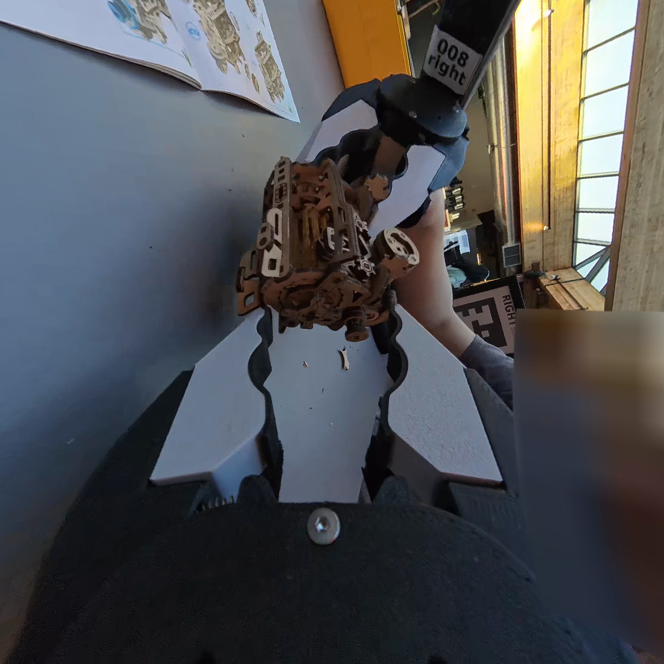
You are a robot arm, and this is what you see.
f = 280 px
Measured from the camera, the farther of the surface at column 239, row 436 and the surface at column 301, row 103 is the surface at column 301, row 103.
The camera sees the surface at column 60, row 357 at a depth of 9 centimetres.
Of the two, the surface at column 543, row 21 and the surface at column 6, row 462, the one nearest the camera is the surface at column 6, row 462.
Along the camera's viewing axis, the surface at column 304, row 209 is 14 centimetres out.
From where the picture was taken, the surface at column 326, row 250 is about 12 centimetres away.
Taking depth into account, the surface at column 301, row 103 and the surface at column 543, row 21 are 758 centimetres apart.
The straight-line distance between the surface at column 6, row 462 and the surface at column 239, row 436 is 7 centimetres.
